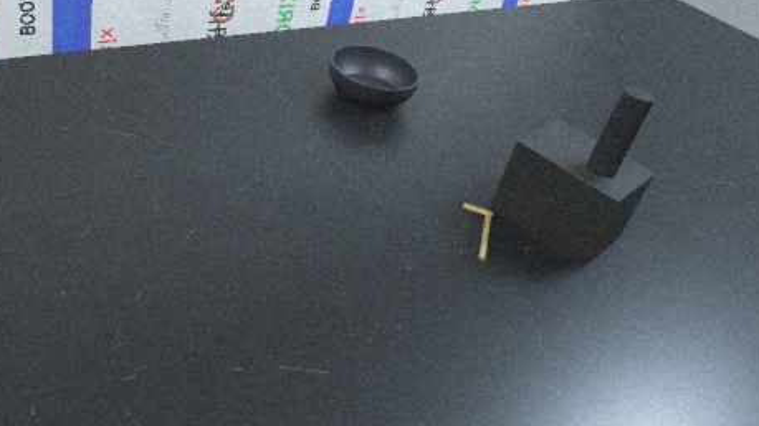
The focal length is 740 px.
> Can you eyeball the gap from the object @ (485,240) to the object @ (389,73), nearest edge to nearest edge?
13.3 cm
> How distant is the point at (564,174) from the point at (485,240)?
7.8 cm
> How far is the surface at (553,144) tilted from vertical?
90 deg
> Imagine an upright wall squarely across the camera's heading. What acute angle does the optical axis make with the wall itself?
54 deg
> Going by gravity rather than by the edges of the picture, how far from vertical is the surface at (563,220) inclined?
0 deg
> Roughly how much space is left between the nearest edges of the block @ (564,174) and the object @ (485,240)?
1.0 cm
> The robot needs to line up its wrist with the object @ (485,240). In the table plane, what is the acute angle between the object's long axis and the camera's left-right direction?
78 deg
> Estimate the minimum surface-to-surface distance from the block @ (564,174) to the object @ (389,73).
13.2 cm
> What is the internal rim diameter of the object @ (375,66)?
8.4 cm
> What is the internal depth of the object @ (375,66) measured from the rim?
2.6 cm
